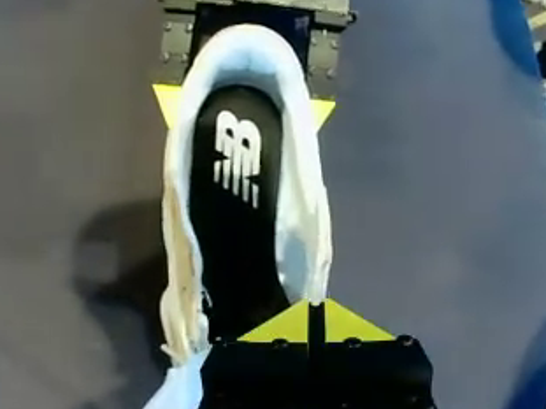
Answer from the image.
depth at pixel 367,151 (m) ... 0.291
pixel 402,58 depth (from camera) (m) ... 0.302
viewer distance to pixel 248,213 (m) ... 0.233
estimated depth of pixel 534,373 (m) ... 0.310
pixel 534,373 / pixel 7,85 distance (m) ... 0.595
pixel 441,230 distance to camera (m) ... 0.298
